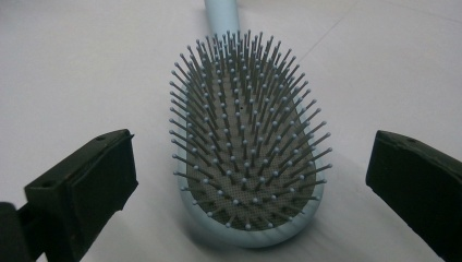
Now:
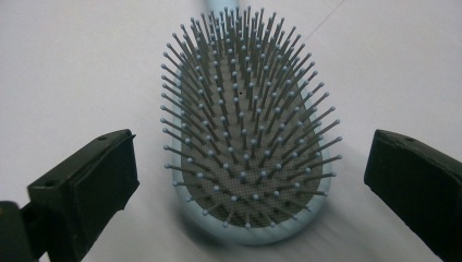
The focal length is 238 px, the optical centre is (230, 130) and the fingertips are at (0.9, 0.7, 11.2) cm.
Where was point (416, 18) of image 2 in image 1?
[403, 41]
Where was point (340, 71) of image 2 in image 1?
[332, 89]
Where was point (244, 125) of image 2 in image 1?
[245, 137]
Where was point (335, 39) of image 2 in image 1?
[327, 60]
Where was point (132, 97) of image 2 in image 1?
[139, 110]
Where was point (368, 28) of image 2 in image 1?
[359, 50]
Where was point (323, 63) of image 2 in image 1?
[317, 82]
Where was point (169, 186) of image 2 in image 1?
[175, 193]
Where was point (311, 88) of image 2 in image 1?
[305, 105]
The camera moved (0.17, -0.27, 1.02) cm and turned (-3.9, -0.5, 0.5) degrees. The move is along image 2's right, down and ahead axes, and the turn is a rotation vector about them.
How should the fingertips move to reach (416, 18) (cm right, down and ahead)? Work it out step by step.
Match in image 1: (403, 41)
Lens distortion: small
Without the rotation = (403, 41) rotated by (3.9, 0.5, -0.5) degrees = (410, 20)
Shift in x = 410 - 416 = -6 px, too small to triangulate
Estimated depth ≈ 17.7 cm
Right of the camera ≈ 14.0 cm
Down from the camera ≈ -8.5 cm
Offset = (right, down, depth) - fingertips = (14.0, -8.5, 17.7) - (0.9, 0.7, 11.2) = (13.1, -9.2, 6.5) cm
Would closing now pinch that exact spot? no
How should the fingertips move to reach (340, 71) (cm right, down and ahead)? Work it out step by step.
Match in image 1: (332, 89)
Lens distortion: small
Without the rotation = (332, 89) rotated by (3.9, 0.5, -0.5) degrees = (336, 71)
Shift in x = 336 - 340 = -4 px, too small to triangulate
Estimated depth ≈ 15.2 cm
Right of the camera = (x - centre x) × depth / focal length = (340 - 230) × 15.2 / 238 = 7.0 cm
Down from the camera = (y - centre y) × depth / focal length = (71 - 130) × 15.2 / 238 = -3.8 cm
Offset = (right, down, depth) - fingertips = (7.0, -3.8, 15.2) - (0.9, 0.7, 11.2) = (6.1, -4.5, 4.0) cm
Would closing now pinch that exact spot? no
